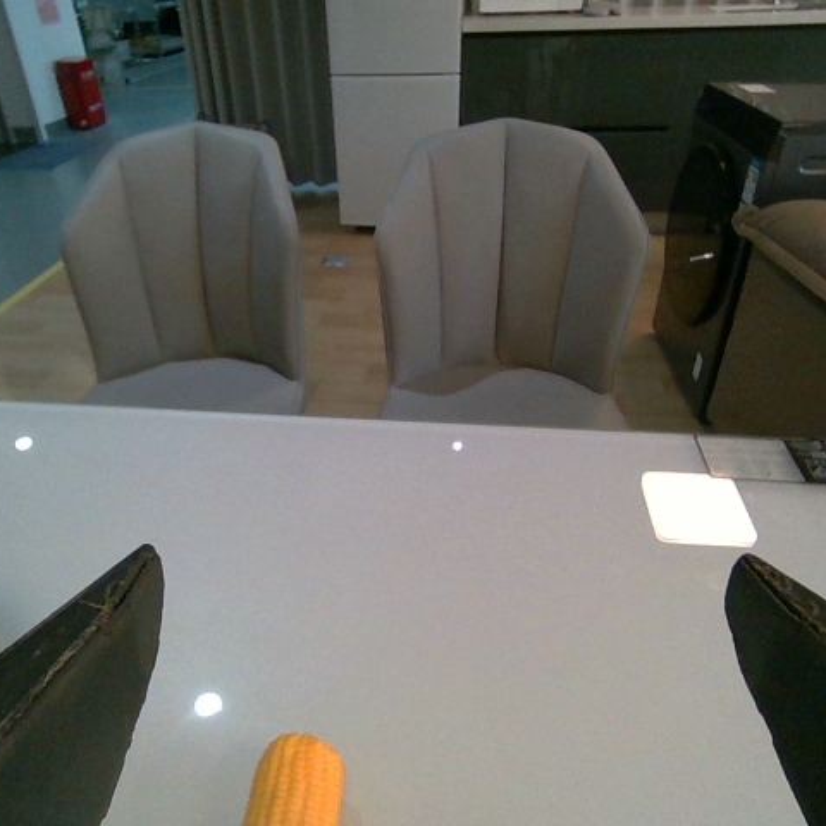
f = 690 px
Q: sideways + vertical offset from gripper axis to the corn at (x=296, y=783)
a: right by 0.057 metres and down by 0.282 metres
b: right by 0.057 metres and up by 0.282 metres
c: left by 0.057 metres and down by 0.282 metres
d: left by 0.057 metres and up by 0.282 metres
A: c
Q: how far ahead of the gripper tips is the corn at (x=296, y=783) along its axis
a: 0.143 metres
b: 0.246 metres
c: 0.083 metres
A: a
